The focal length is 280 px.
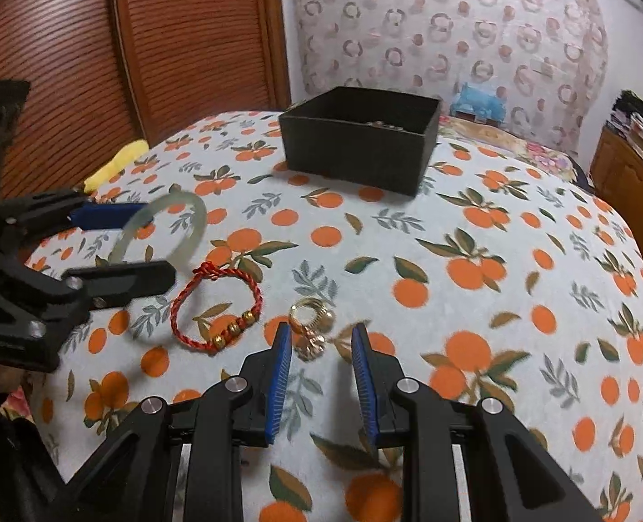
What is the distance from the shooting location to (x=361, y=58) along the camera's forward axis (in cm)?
167.4

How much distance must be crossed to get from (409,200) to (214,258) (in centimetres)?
15.8

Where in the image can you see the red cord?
(216, 306)

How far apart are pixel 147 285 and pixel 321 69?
235.0cm

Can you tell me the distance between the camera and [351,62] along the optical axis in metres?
1.726

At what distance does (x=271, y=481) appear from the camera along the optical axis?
0.095 m

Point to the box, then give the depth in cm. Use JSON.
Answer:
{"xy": [354, 153], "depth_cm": 21.7}

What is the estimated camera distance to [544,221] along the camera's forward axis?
0.194 meters

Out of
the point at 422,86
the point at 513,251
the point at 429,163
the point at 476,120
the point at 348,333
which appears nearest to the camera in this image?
the point at 348,333

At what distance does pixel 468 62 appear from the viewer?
4.425ft

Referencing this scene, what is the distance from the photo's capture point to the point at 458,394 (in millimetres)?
115

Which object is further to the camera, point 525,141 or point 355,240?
point 525,141

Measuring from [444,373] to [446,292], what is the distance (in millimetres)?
52

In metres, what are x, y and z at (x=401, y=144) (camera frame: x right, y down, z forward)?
(0.060, -0.087, 0.191)

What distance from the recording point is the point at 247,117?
15.71 inches

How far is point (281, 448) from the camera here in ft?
0.347

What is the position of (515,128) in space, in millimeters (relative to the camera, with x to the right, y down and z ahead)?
(1365, -935, 1457)

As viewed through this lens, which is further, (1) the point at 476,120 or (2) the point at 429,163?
(1) the point at 476,120

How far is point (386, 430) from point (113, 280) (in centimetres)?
11.6
